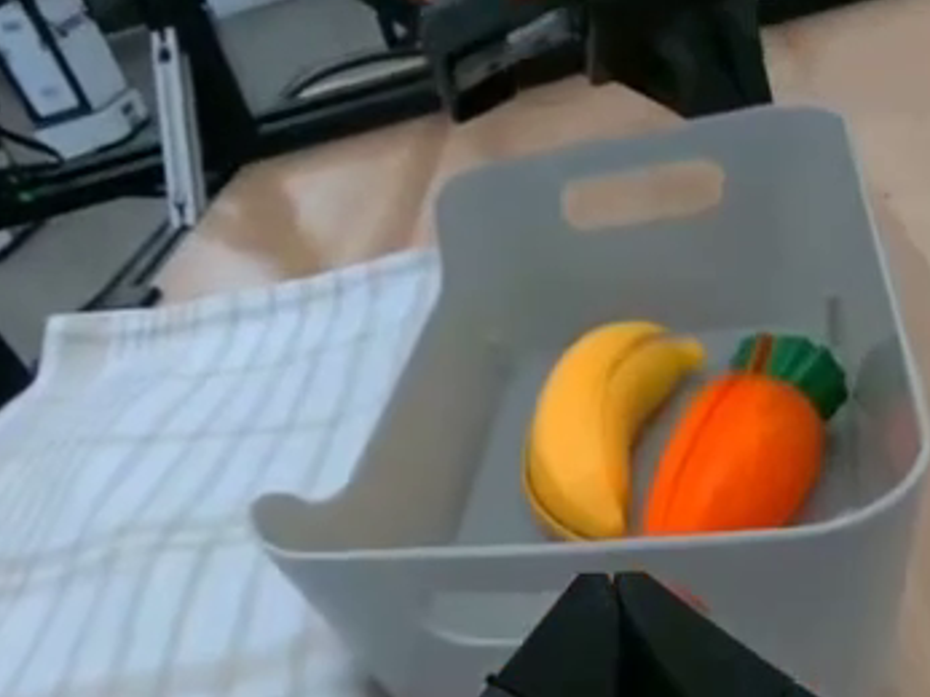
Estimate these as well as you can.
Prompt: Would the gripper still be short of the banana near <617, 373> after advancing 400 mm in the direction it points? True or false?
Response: false

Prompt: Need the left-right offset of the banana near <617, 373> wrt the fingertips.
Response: right by 19 mm

